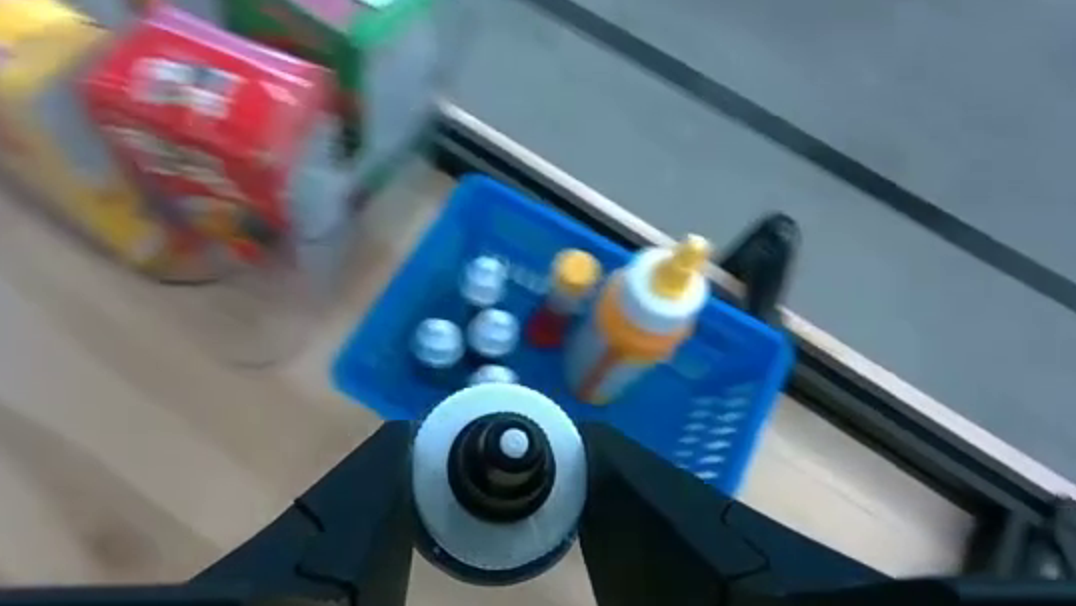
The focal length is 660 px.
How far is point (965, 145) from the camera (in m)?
1.485
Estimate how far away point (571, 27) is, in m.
1.540
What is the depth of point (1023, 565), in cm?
27.7
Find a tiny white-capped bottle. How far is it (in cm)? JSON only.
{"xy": [497, 479], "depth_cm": 9.2}
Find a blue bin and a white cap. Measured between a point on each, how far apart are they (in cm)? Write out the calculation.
Blue bin: at (719, 421), depth ~ 28.1 cm
White cap: at (553, 527), depth ~ 9.3 cm
Offset across the image ~ 10.3 cm
Depth offset = 28.1 - 9.3 = 18.8 cm
Straight-line distance = sqrt(offset across the image**2 + depth offset**2) = sqrt(10.3**2 + 18.8**2) = 21.4 cm
